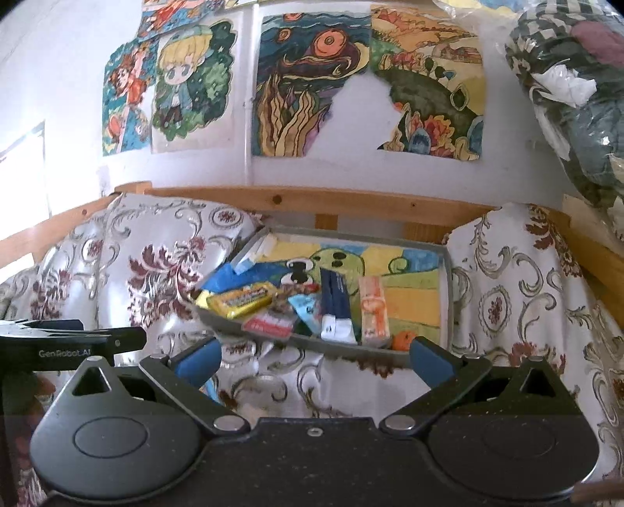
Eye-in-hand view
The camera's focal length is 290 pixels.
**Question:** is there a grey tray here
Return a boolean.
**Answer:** true

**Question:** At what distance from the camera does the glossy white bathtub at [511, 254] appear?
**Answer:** The camera can't see the glossy white bathtub from here.

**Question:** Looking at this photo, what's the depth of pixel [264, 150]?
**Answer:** The camera is 62.8cm from pixel [264, 150].

